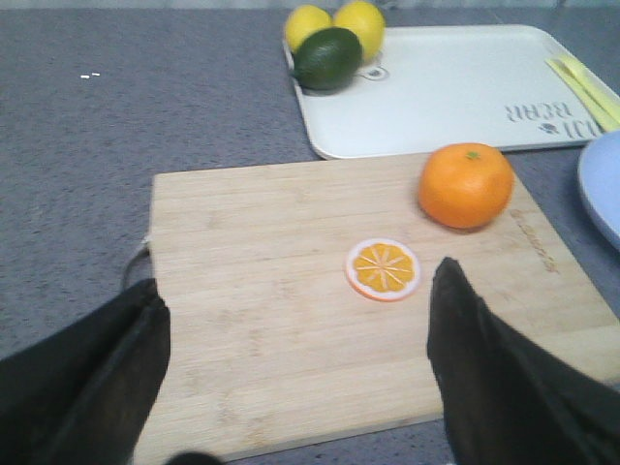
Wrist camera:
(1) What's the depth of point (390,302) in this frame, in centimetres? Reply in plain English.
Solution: From the lens, point (390,302) is about 33.9 cm away.
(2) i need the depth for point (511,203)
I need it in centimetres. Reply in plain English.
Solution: In camera coordinates, point (511,203) has a depth of 41.9 cm.
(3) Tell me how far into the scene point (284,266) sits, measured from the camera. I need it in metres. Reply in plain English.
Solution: Point (284,266) has a depth from the camera of 0.354 m.
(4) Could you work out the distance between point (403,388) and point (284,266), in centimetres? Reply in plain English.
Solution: The Euclidean distance from point (403,388) to point (284,266) measures 11.8 cm.
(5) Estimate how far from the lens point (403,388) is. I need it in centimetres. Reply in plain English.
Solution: The depth of point (403,388) is 29.7 cm.
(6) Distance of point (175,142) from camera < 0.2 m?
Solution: no
